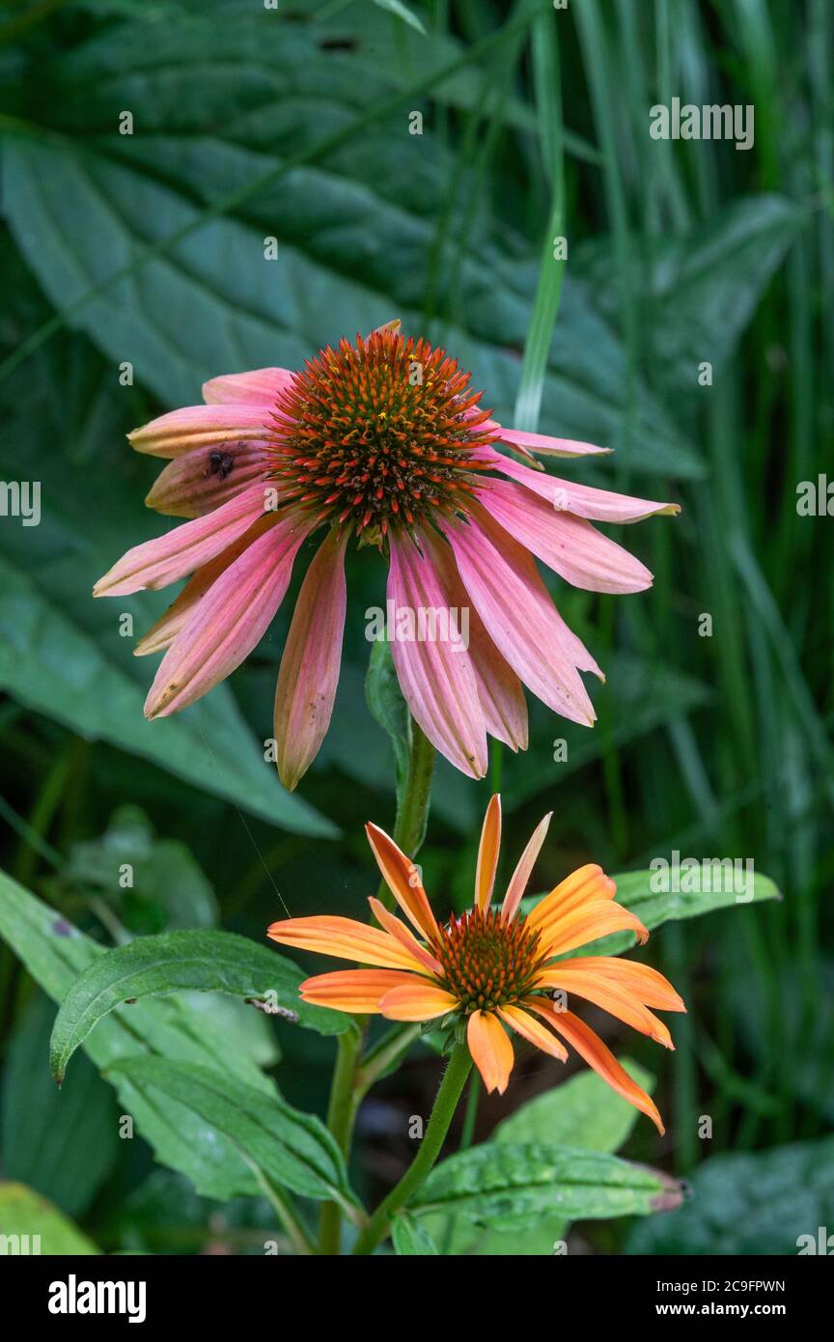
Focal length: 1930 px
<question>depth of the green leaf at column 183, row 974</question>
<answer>28.6 centimetres</answer>
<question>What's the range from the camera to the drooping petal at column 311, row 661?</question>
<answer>27.1 centimetres</answer>
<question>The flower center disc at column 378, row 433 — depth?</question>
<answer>28.8 centimetres</answer>
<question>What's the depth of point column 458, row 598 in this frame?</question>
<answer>27.5 centimetres</answer>
